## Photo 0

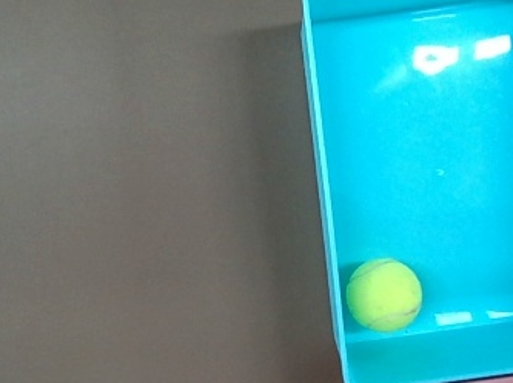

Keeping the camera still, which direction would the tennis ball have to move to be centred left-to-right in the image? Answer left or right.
left
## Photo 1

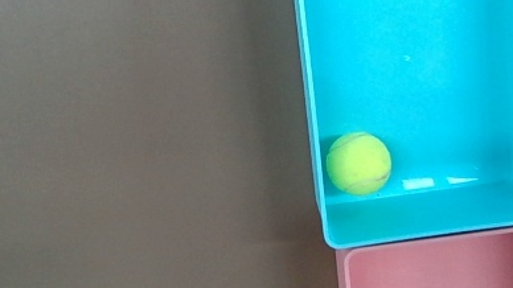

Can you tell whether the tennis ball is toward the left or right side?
right
